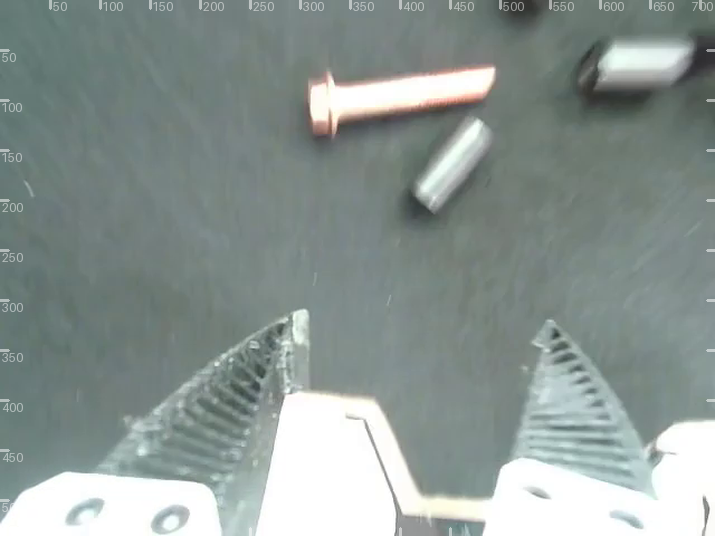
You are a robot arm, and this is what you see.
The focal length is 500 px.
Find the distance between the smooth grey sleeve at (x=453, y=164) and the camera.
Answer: Approx. 0.210 m
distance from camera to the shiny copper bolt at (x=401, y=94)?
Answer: Approx. 0.212 m
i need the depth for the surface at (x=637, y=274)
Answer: Approx. 0.226 m
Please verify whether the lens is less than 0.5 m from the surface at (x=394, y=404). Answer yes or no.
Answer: Yes
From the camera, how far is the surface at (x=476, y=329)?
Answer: Approx. 0.227 m
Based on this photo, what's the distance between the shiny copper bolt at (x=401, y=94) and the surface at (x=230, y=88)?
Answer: Approx. 0.073 m
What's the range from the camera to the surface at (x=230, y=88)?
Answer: Approx. 0.215 m
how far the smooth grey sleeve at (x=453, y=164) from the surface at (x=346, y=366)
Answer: Approx. 0.100 m
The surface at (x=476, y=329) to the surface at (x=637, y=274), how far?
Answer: Approx. 0.076 m
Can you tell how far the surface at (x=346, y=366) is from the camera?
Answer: Approx. 0.229 m
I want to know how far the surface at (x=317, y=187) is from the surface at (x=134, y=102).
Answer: Approx. 0.085 m
